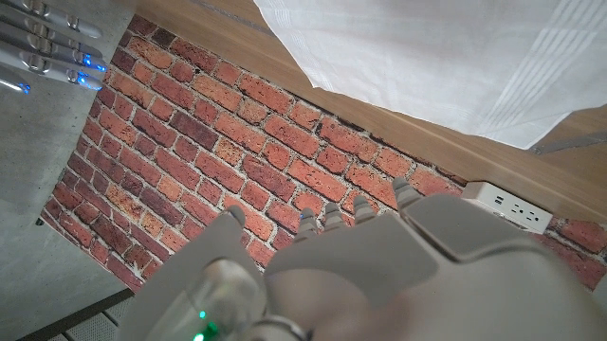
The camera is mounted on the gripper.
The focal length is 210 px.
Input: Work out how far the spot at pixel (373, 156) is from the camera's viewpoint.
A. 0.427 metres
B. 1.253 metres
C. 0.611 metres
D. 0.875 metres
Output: C. 0.611 metres
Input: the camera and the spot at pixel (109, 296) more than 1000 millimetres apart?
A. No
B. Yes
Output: B. Yes
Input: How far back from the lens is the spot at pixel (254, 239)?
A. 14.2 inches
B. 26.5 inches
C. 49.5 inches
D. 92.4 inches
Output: B. 26.5 inches
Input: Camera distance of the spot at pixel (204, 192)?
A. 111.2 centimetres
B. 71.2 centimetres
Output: B. 71.2 centimetres
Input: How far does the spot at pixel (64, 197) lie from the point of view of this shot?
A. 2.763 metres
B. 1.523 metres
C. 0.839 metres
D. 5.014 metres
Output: C. 0.839 metres
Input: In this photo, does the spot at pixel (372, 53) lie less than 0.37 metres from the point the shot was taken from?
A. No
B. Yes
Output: B. Yes
